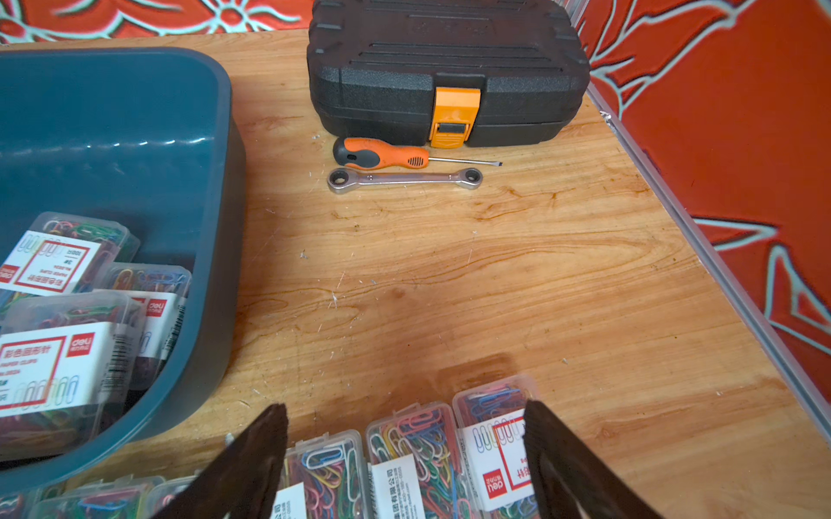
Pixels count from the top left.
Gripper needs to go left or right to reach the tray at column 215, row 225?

left

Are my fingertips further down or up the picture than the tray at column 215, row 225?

In the picture, the fingertips appear further down.

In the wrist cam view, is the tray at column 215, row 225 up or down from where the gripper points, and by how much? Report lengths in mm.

Nudge it 32 millimeters up.

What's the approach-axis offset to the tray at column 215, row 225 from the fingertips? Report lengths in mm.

It's 77 millimeters.

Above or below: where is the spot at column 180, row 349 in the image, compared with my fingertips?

In the image, the spot at column 180, row 349 is above the fingertips.

